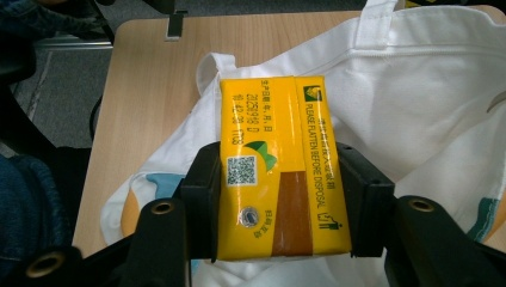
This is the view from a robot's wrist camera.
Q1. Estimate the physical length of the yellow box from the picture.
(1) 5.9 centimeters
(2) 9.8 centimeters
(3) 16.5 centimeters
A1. (1) 5.9 centimeters

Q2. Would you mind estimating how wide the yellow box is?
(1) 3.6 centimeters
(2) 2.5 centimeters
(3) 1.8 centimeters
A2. (1) 3.6 centimeters

